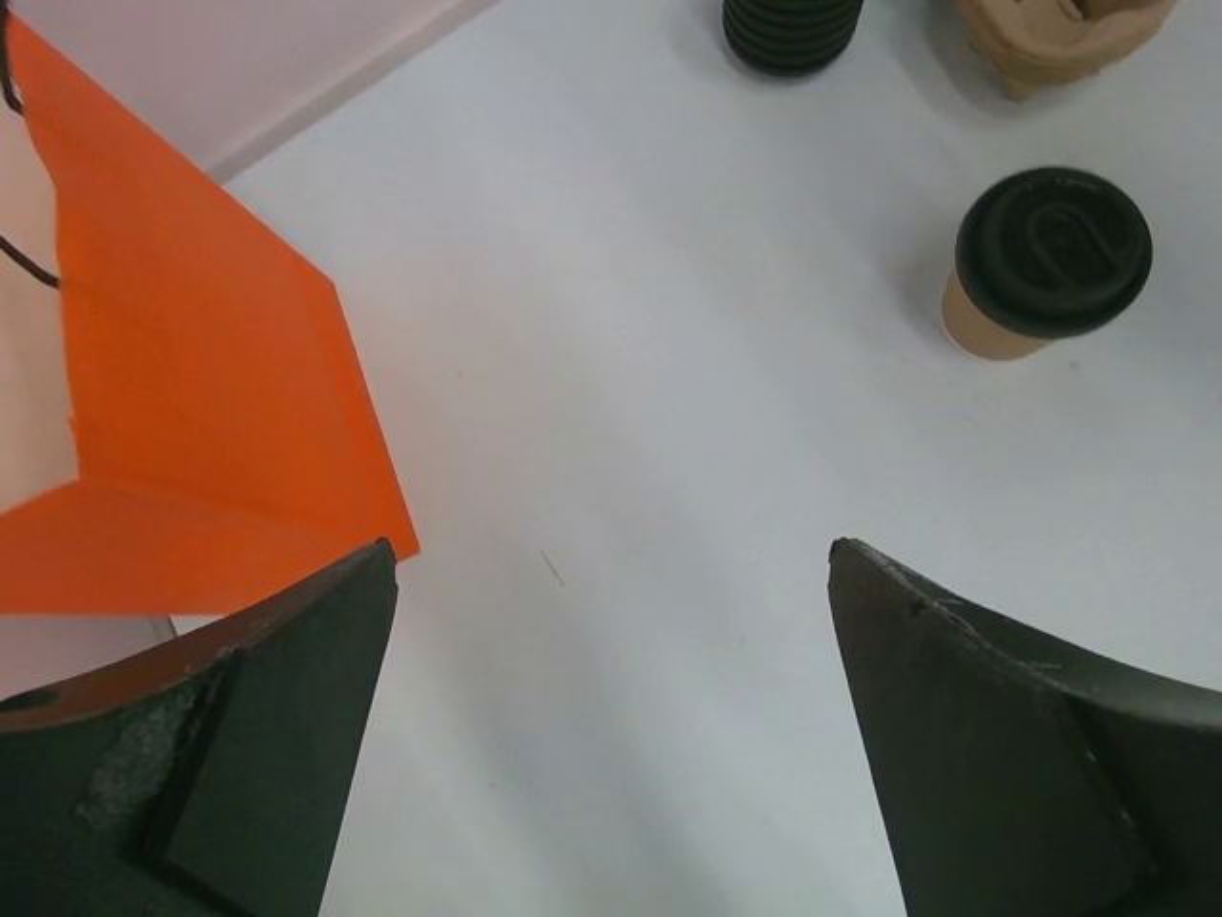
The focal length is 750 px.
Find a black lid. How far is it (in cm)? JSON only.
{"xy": [1054, 256], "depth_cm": 35.7}
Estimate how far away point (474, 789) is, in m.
0.445
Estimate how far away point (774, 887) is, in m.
0.412
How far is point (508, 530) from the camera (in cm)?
47.3
